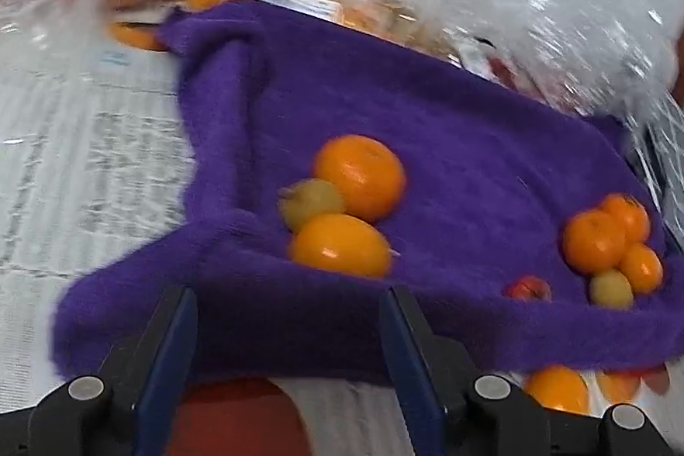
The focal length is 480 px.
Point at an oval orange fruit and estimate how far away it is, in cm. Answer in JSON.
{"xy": [595, 240], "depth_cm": 23.1}
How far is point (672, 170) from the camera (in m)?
0.369
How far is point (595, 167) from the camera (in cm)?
34.4
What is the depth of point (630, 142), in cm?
38.8
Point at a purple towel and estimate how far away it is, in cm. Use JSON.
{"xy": [272, 83], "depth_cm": 28.0}
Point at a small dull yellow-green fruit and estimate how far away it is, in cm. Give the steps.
Location: (311, 198)
Edges: (281, 214), (336, 190)
Size in the image = √((336 - 281)² + (214 - 190)²) = 60 px
Real size ≈ 2.4 cm
Depth = focal length × real size / size in the image = 480 × 2.4 / 60 = 19.2 cm
